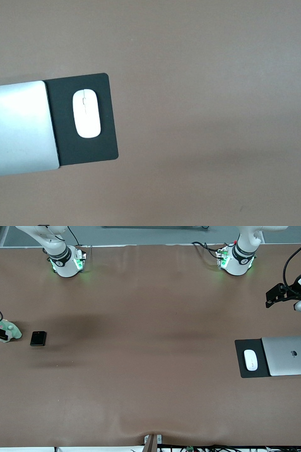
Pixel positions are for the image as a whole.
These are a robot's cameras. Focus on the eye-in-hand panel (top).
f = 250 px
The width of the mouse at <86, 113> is 59 millimeters.
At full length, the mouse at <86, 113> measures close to 113 millimeters.
